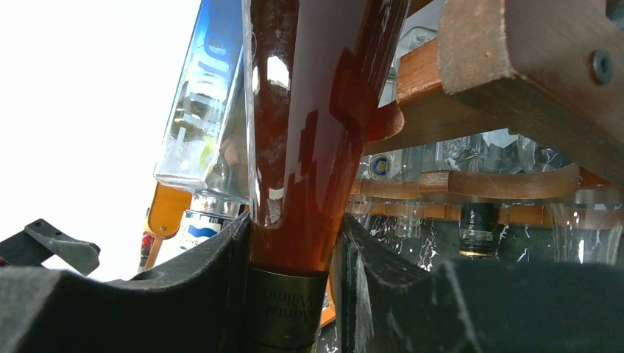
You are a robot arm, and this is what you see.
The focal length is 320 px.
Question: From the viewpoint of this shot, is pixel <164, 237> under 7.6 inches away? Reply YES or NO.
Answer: NO

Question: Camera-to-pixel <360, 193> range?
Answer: 11.3 inches

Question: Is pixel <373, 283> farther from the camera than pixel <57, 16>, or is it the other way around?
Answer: pixel <57, 16>

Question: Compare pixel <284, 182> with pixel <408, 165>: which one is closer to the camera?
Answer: pixel <284, 182>

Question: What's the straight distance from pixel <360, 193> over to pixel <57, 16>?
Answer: 31.7 inches

